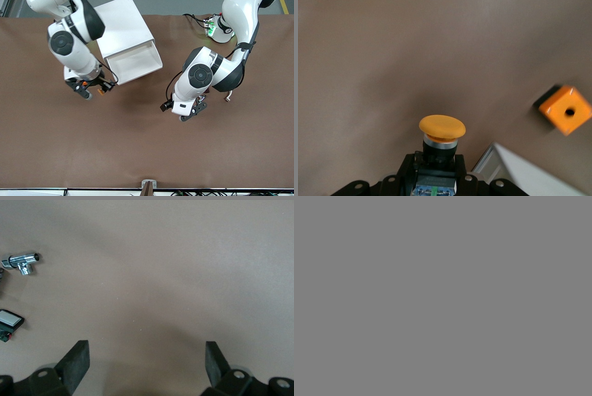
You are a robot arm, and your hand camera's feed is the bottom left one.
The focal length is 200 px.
- From fingertips to the chrome fitting at (23, 262), what's the distance (cm)? Digits only.
= 32.0
